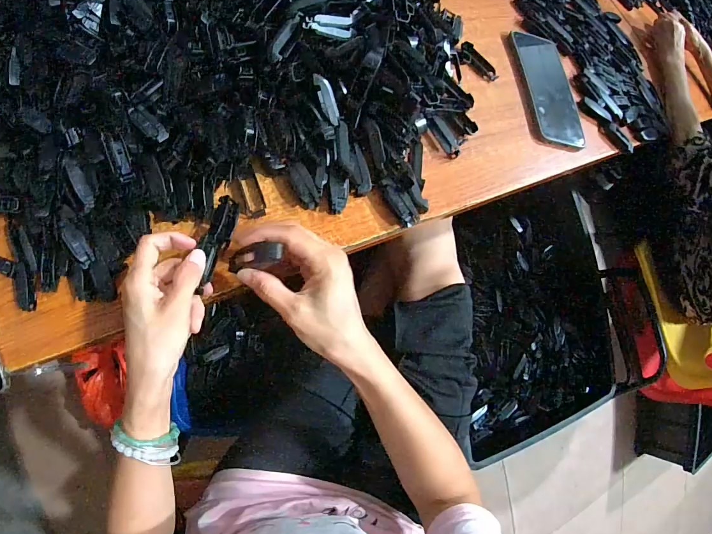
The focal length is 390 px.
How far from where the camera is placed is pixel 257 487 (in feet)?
1.250

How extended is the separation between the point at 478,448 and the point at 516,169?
21.51 inches

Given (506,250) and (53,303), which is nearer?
(53,303)

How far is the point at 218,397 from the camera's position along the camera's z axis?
0.608m

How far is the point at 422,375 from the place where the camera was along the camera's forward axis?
1.451ft

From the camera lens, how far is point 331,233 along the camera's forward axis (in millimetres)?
350

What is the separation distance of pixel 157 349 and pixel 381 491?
1.069 feet

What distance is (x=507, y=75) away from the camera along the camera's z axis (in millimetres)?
422

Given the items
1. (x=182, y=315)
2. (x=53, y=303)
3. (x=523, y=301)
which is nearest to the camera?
(x=182, y=315)

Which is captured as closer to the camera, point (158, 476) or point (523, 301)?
point (158, 476)

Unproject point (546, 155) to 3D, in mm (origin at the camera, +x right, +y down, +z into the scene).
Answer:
(228, -127, 409)

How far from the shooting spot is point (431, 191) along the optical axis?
374 mm

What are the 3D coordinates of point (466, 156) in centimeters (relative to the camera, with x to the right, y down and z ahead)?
(11.9, -11.4, 38.9)

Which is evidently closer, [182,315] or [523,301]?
[182,315]

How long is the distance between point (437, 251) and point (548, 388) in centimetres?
46.8

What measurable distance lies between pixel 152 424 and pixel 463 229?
694 mm

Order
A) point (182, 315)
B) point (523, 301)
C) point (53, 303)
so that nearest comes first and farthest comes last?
point (182, 315), point (53, 303), point (523, 301)

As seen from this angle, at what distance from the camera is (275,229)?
0.284 metres

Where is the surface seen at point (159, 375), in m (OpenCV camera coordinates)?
(-0.139, 0.079, 0.249)

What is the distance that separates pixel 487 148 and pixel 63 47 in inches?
17.63

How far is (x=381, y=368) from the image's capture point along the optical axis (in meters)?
0.303

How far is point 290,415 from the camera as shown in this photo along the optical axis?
0.522m

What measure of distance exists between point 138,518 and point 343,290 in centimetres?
26.8
